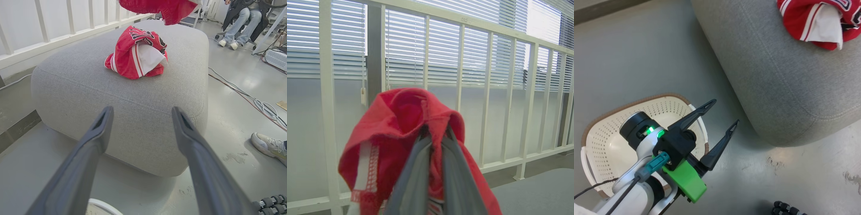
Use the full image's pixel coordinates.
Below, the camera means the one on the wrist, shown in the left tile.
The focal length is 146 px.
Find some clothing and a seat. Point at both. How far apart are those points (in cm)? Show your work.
Clothing: pixel (138, 53), depth ≈ 36.6 cm
Seat: pixel (126, 99), depth ≈ 35.6 cm
Difference across the image ≈ 11.7 cm
Depth difference = 36.6 - 35.6 = 1.0 cm
Total distance = √(difference across the image² + depth difference²) = √(11.7² + 1.0²) = 11.7 cm
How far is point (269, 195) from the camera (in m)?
0.533
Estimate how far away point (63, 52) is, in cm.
46.2
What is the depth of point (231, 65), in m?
1.519
